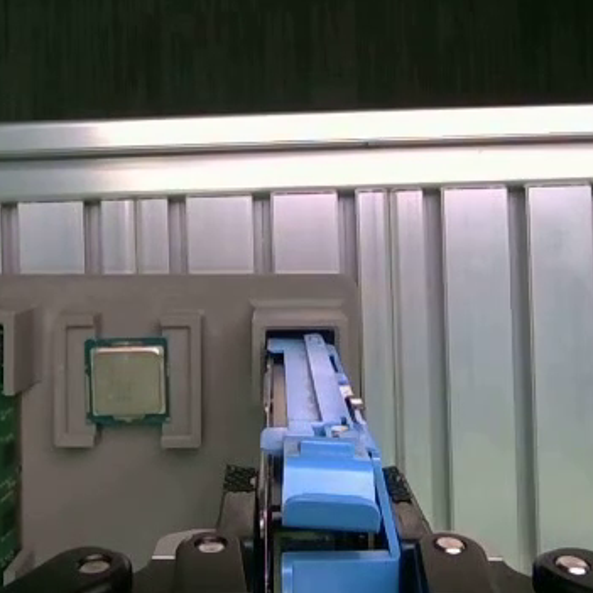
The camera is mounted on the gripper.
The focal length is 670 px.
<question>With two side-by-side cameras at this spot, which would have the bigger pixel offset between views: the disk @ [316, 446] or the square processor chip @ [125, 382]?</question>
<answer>the disk</answer>
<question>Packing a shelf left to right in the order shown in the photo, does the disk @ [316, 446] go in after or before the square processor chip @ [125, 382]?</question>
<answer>after</answer>
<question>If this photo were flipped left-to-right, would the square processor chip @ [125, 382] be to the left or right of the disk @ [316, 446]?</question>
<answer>right</answer>
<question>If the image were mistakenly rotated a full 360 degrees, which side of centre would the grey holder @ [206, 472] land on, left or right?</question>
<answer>left</answer>
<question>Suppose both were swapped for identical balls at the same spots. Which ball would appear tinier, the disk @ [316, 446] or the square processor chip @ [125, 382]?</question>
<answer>the square processor chip</answer>
